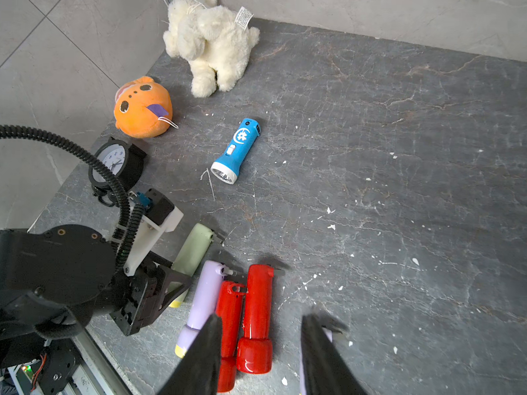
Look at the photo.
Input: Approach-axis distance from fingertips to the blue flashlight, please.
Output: 11 in
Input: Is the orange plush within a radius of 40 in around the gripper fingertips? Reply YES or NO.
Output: YES
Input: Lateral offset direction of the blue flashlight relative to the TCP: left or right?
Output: left
